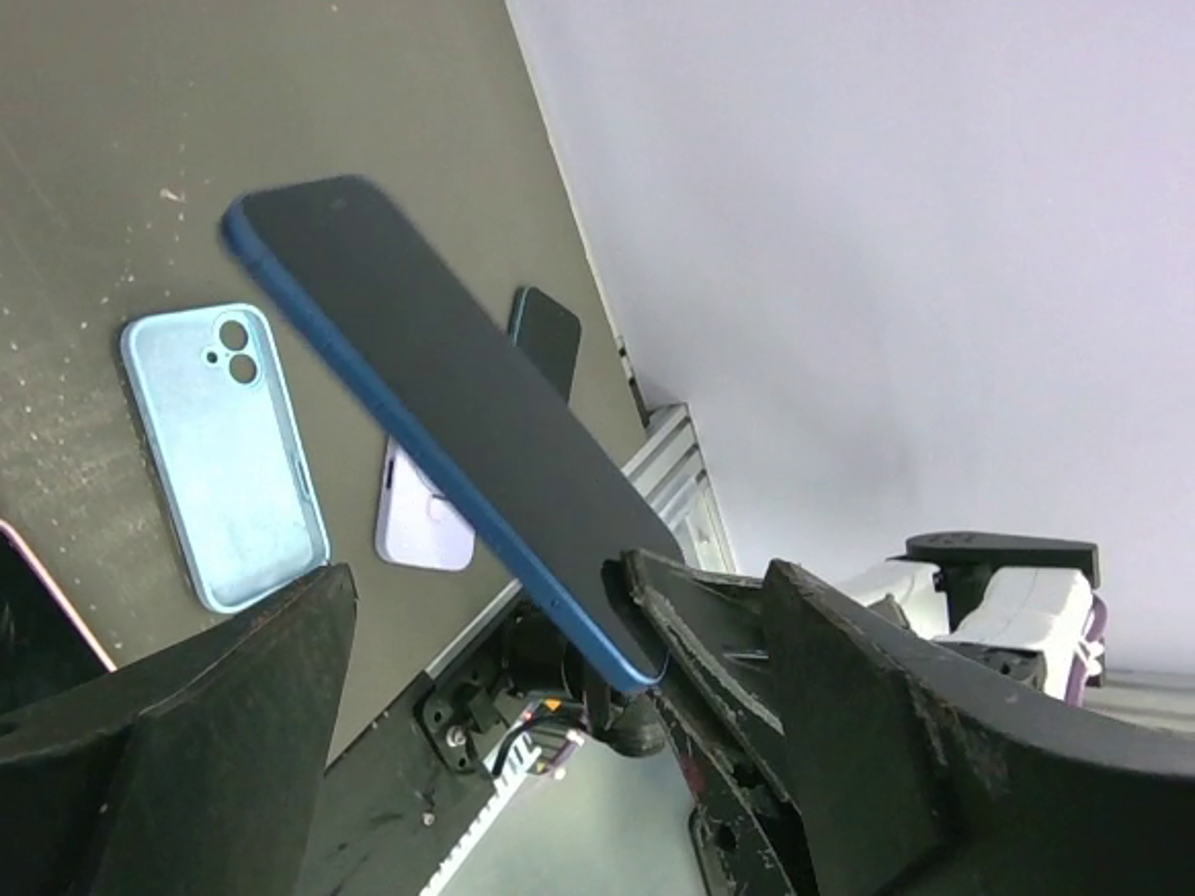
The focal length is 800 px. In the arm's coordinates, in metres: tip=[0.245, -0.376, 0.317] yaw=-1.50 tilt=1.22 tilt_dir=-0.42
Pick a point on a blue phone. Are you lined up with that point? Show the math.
Blue phone: pixel (349, 271)
Going straight down, the gripper lands at: (14, 574)
Error right in the picture ≈ -0.010 m, ignoring height (the point only appears right of the landing spot because of the viewpoint)
Error up in the picture ≈ 0.070 m
Picture right, in the arm's axes = (cos(yaw), sin(yaw)) = (cos(-1.50), sin(-1.50)) = (0.071, -0.997)
Picture up, in the arm's axes = (-sin(yaw), cos(yaw)) = (0.997, 0.071)
Move = error right * picture right + error up * picture up = -0.010 * (0.071, -0.997) + 0.070 * (0.997, 0.071) = (0.069, 0.015) m
Target = tip + move = (0.245, -0.376) + (0.069, 0.015) = (0.314, -0.361) m
Distance to move = sqrt(0.069^2 + 0.015^2) = 0.071 m
Lined up (within 0.02 m)? 0.071 >= 0.02, so no
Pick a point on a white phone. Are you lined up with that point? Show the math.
White phone: pixel (423, 534)
Going straight down, the gripper lands at: (14, 574)
Error right in the picture ≈ 0.227 m
Error up in the picture ≈ 0.024 m
Picture right, in the arm's axes = (cos(yaw), sin(yaw)) = (cos(-1.50), sin(-1.50)) = (0.071, -0.997)
Picture up, in the arm's axes = (-sin(yaw), cos(yaw)) = (0.997, 0.071)
Move = error right * picture right + error up * picture up = 0.227 * (0.071, -0.997) + 0.024 * (0.997, 0.071) = (0.040, -0.225) m
Target = tip + move = (0.245, -0.376) + (0.040, -0.225) = (0.285, -0.601) m
Distance to move = sqrt(0.040^2 + (-0.225)^2) = 0.229 m
Lined up (within 0.02 m)? 0.229 >= 0.02, so no
